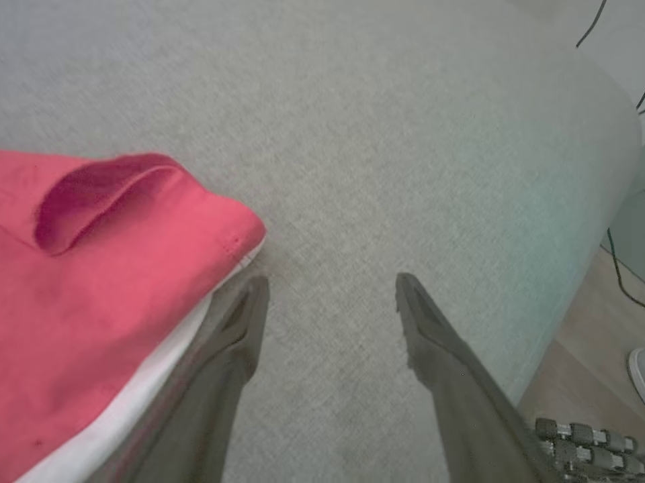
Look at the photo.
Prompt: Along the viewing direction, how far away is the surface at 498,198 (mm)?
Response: ~223 mm

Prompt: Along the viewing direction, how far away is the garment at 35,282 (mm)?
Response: ~119 mm

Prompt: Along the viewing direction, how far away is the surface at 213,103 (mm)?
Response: ~199 mm

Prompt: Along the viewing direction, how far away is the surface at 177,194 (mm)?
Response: ~144 mm

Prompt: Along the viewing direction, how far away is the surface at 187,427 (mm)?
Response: ~59 mm

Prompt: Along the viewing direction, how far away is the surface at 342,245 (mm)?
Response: ~173 mm

